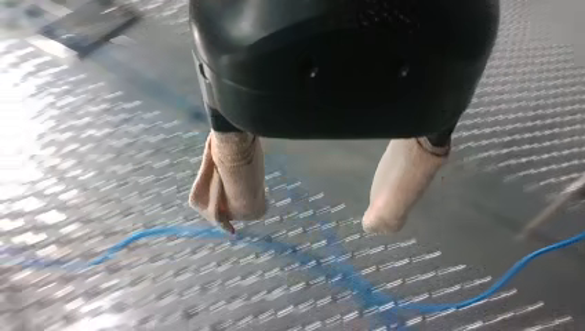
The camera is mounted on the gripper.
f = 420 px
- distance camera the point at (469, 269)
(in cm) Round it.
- About 32 centimeters.
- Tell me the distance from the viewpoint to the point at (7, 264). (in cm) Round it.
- Roughly 27 centimeters.
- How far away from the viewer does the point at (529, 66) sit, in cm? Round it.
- About 52 centimeters.
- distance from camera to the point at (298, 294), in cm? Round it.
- Looks like 29 centimeters.
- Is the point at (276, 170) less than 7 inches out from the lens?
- No
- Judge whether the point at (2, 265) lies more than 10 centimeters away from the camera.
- Yes
